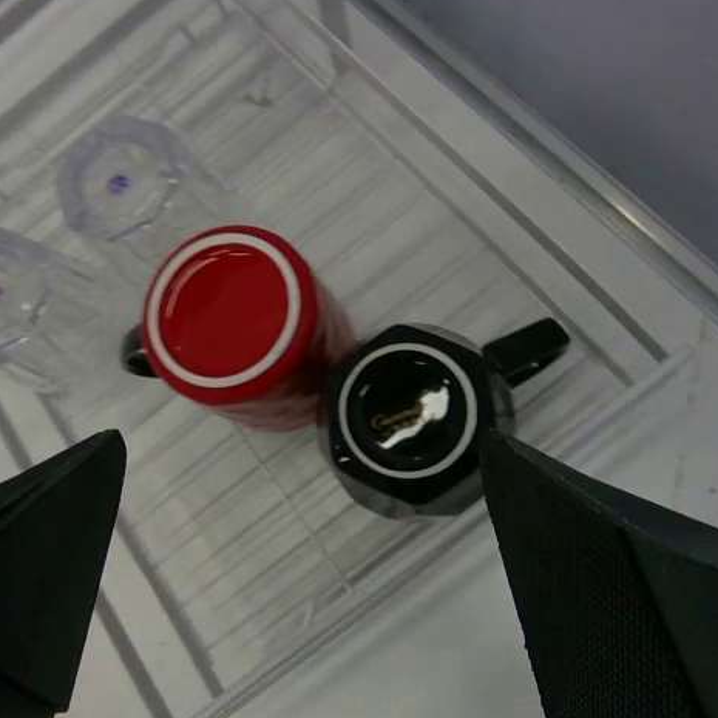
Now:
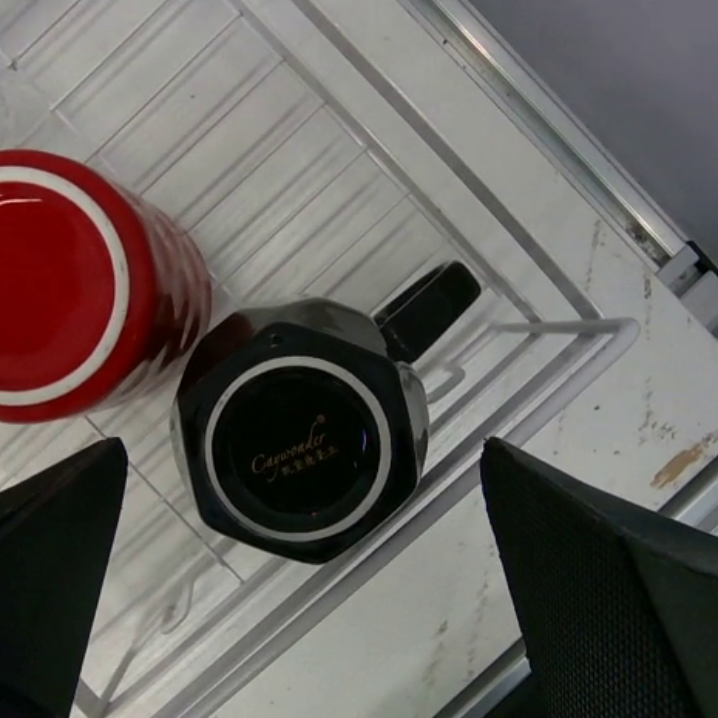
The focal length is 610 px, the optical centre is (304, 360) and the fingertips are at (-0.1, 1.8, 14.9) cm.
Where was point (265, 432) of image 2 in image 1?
[384, 400]
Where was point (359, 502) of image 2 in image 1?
[448, 453]
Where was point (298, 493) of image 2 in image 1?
[404, 444]
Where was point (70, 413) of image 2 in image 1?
[245, 399]
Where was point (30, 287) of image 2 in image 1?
[233, 310]
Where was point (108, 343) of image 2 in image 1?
[279, 348]
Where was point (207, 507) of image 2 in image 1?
[338, 446]
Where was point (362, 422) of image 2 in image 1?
[454, 393]
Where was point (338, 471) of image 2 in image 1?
[434, 429]
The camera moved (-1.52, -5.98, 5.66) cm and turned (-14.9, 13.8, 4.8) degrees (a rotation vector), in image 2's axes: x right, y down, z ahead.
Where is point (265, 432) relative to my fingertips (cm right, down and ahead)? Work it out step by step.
Match in image 1: (384, 400)
Lens distortion: small
Corrected for the turn = (384, 400) rotated by (14.9, -13.8, -4.8) degrees = (232, 239)
Parallax in y = 239 - 432 = -193 px
Pixels from centre = 239 - 360 = -121 px
Depth = (focal length * move down - pixels from centre * move ahead) / parallax = (610 * (-5.98) - (-121) * 5.66) / (-193) = (-3647.8 - (-684.86)) / (-193) = -2962.94 / (-193) = 15.4 cm
Right of the camera = (x - centre x) * depth / focal length = (265 - 304) * 15.4 / 610 = -1.0 cm
Down from the camera = (y - centre y) * depth / focal length = (432 - 360) * 15.4 / 610 = 1.8 cm
From the fingertips = (right, down, depth) - fingertips = (-1.0, 1.8, 15.4) - (-0.1, 1.8, 14.9) = (-0.9, 0.0, 0.5) cm
If I closed now, would that point be between the fingertips? yes
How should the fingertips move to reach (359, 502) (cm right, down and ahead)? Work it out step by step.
Match in image 1: (448, 453)
Lens distortion: small
Corrected for the turn = (448, 453) rotated by (14.9, -13.8, -4.8) degrees = (298, 287)
Parallax in y = 287 - 502 = -215 px
Pixels from centre = 287 - 360 = -73 px
Depth = (focal length * move down - pixels from centre * move ahead) / parallax = (610 * (-5.98) - (-73) * 5.66) / (-215) = (-3647.8 - (-413.18)) / (-215) = -3234.62 / (-215) = 15.0 cm
Right of the camera = (x - centre x) * depth / focal length = (359 - 304) * 15.0 / 610 = 1.4 cm
Down from the camera = (y - centre y) * depth / focal length = (502 - 360) * 15.0 / 610 = 3.5 cm
From the fingertips = (right, down, depth) - fingertips = (1.4, 3.5, 15.0) - (-0.1, 1.8, 14.9) = (1.5, 1.7, 0.1) cm
If I closed now, would that point be between the fingertips? maybe
